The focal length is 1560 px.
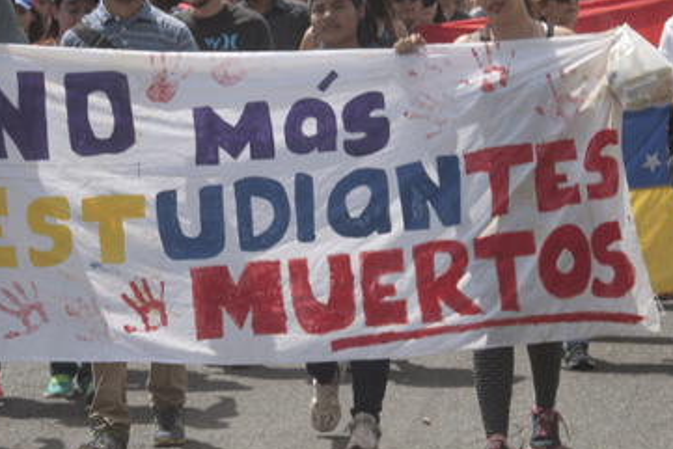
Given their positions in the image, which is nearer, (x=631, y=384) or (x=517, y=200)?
(x=517, y=200)

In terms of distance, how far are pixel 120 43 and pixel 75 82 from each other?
1.11 feet

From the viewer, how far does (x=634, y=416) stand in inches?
265

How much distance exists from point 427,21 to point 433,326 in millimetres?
4717

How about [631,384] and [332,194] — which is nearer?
[332,194]

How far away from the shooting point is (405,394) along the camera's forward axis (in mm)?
7469

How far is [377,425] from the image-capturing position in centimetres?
611

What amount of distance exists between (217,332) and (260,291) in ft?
0.73

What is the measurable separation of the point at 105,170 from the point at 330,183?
0.87 meters

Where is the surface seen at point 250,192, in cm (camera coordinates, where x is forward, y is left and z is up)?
(597, 33, 12)

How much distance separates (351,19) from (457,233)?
1.13 meters

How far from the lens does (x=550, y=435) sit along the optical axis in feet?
19.8

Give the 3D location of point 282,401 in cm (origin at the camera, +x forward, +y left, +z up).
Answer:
(731, 25, -83)

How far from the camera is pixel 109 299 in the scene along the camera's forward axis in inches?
232

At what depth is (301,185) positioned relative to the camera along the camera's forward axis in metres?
5.98

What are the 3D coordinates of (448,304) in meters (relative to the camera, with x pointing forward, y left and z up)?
(5.88, -0.42, -0.30)

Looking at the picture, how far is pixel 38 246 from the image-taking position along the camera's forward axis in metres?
5.90

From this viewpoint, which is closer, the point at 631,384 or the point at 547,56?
the point at 547,56

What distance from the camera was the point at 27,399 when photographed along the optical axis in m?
7.47

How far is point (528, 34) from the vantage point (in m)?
6.05

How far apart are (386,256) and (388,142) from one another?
1.46 ft
